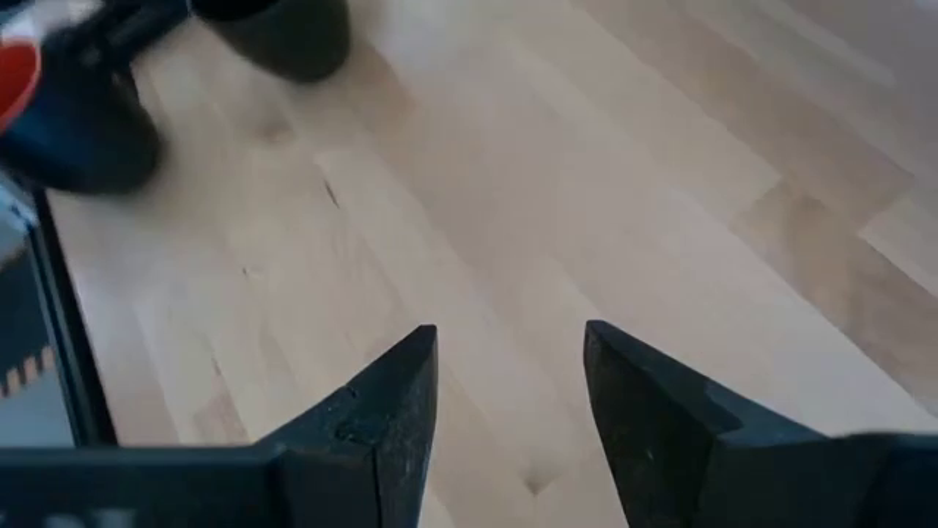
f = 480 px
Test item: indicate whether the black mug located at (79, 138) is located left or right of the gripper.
Left.
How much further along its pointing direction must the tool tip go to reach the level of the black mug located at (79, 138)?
27cm.
